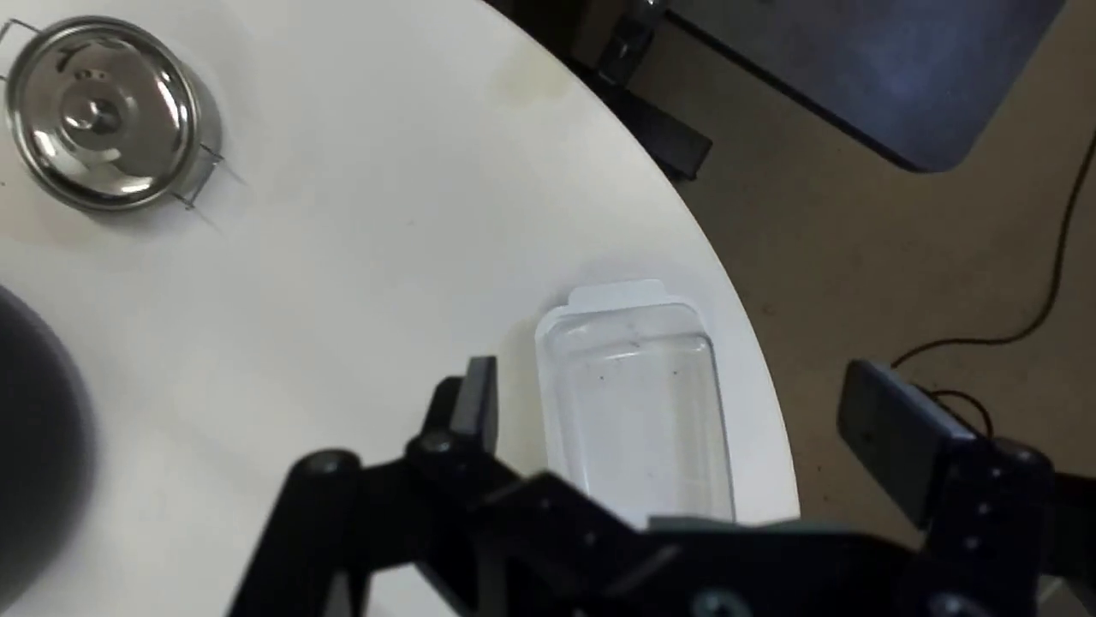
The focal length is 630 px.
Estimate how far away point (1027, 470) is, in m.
0.111
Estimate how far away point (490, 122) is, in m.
0.372
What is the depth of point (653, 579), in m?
0.077
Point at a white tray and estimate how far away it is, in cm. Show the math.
Pixel: (639, 412)
Edge pixels: (543, 417), (719, 396)
Size in the image = √((719 - 543)² + (417 - 396)²) = 177 px
Real size ≈ 11.0 cm
Depth = focal length × real size / size in the image = 630 × 11.0 / 177 = 39.2 cm
